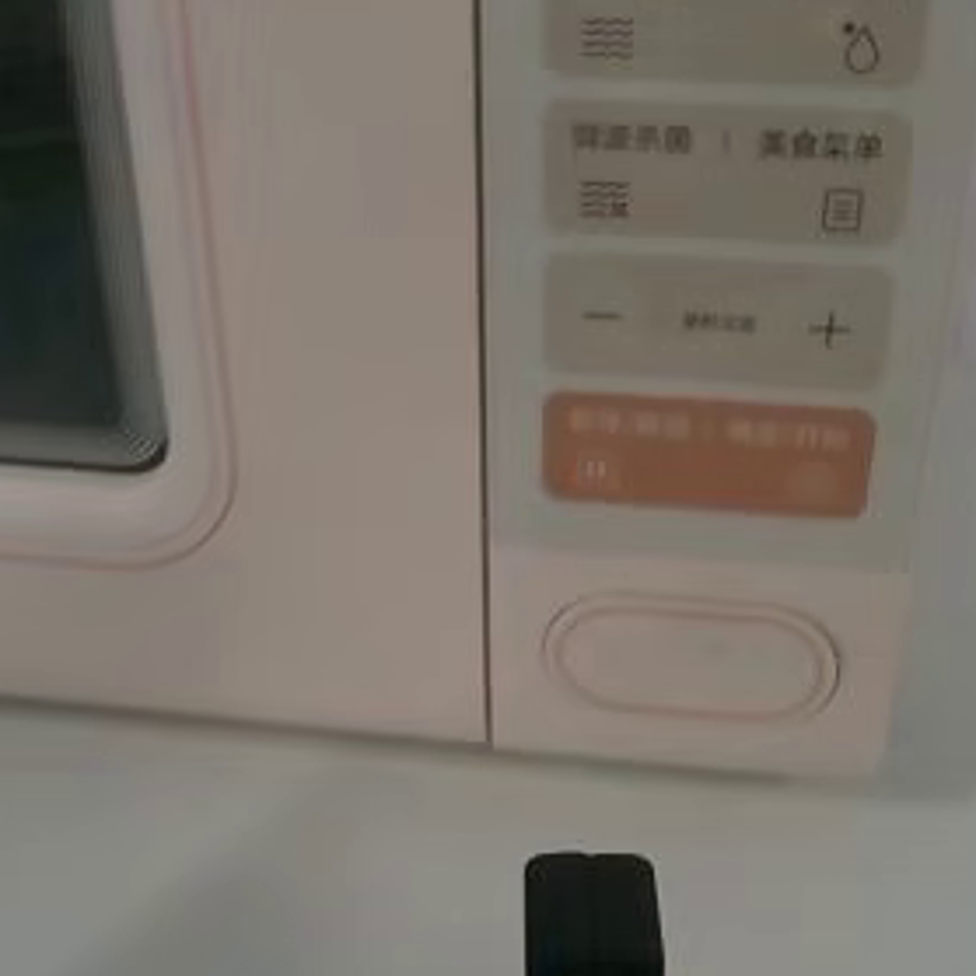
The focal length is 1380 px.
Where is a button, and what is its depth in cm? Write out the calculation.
Position in the image: (634, 652)
Endpoints: (546, 647), (836, 669)
Span in pixels = √((836 - 546)² + (669 - 647)²) = 291 px
True span ≈ 5.6 cm
Depth = focal length × true span / span in pixels = 1380 × 5.6 / 291 = 26.6 cm
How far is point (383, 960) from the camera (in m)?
0.257
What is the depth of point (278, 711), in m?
0.292
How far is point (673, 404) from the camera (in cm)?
24.1
